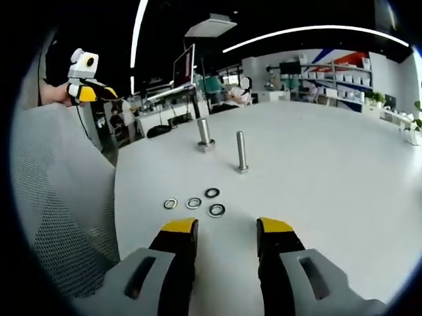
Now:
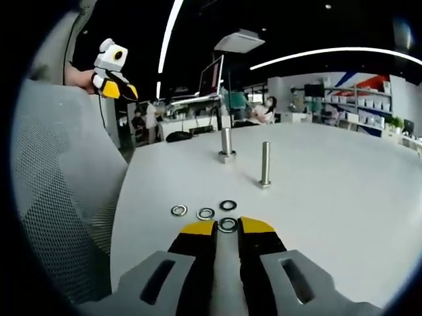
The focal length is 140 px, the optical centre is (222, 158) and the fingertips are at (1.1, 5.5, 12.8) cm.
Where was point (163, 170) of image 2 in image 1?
[148, 167]
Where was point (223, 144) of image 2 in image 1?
[202, 135]
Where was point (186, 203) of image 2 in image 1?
[175, 195]
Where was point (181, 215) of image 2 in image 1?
[173, 208]
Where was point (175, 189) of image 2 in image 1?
[163, 184]
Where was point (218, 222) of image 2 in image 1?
[206, 209]
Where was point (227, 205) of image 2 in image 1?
[211, 193]
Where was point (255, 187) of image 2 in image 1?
[235, 172]
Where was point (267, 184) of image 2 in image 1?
[245, 169]
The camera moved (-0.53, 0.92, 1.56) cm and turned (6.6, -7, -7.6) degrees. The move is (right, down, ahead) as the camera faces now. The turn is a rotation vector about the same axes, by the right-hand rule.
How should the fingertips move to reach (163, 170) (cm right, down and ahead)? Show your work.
Match in image 1: (148, 167)
Lens distortion: small
Corrected for the turn = (148, 167) rotated by (-6.6, 7, 7.6) degrees = (166, 174)
Disparity in y = 174 - 170 = 4 px, too small to triangulate
Depth ≈ 25.1 cm
Right of the camera ≈ -11.3 cm
Down from the camera ≈ 2.3 cm
From the fingertips = (right, down, depth) - fingertips = (-11.3, 2.3, 25.1) - (1.1, 5.5, 12.8) = (-12.4, -3.2, 12.3) cm
Between the fingers? no
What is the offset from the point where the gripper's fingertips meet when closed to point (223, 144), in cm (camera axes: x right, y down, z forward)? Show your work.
Match in image 1: (202, 135)
Lens distortion: small
Corrected for the turn = (202, 135) rotated by (-6.6, 7, 7.6) degrees = (221, 150)
Disparity in y = 150 - 144 = 6 px, too small to triangulate
Depth ≈ 26.1 cm
Right of the camera = (x - centre x) × depth / focal length = (223 - 222) × 26.1 / 140 = 0.2 cm
Down from the camera = (y - centre y) × depth / focal length = (144 - 158) × 26.1 / 140 = -2.6 cm
From the fingertips = (right, down, depth) - fingertips = (0.2, -2.6, 26.1) - (1.1, 5.5, 12.8) = (-0.9, -8.1, 13.3) cm
Between the fingers? no
